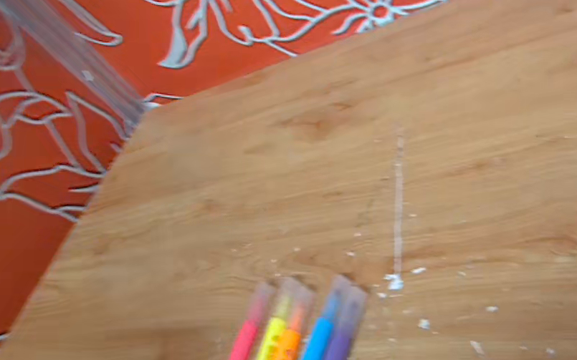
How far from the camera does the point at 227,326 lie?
1.503 ft

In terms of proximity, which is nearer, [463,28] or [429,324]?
[429,324]

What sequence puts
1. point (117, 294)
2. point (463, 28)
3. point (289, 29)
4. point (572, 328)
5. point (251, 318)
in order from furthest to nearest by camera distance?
point (289, 29) > point (117, 294) > point (463, 28) > point (251, 318) > point (572, 328)

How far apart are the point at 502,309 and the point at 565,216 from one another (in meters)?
0.079

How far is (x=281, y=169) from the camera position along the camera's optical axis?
0.560m

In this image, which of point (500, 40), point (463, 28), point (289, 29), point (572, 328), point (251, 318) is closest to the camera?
point (572, 328)

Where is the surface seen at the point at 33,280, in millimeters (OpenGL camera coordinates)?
(-356, -138, -791)

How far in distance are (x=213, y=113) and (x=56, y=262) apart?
290 millimetres

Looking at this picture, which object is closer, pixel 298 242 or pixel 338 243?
pixel 338 243

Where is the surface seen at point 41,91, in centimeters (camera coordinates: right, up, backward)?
(-36.9, 12.8, -84.8)

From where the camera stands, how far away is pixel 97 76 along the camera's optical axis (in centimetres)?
90.3

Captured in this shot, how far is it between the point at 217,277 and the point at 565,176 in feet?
1.126

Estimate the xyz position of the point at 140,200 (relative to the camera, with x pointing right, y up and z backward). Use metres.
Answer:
(-0.193, -0.028, -0.720)

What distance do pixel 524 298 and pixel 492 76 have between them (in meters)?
0.226

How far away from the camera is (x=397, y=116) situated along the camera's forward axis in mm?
489

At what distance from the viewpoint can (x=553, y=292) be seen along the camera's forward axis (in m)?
0.284

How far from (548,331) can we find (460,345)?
58 millimetres

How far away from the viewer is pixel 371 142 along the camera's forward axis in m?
0.490

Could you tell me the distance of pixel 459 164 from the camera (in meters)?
0.398

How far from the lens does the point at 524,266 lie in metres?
0.308

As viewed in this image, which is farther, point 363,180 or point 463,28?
point 463,28

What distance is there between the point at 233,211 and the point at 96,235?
260 millimetres

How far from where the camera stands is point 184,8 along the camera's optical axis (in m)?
0.762
